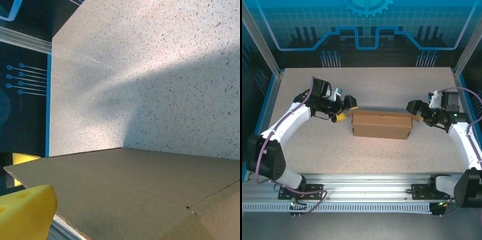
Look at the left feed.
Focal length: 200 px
To get my fingers lined up with the paper box at (139, 185), which way and how far do I move sideways in meters? Round it.
left: 0.01 meters
Is the paper box at (139, 185) beyond where the jaws end up after a 0.08 meters advance along their pointing direction?
a) Yes
b) No
b
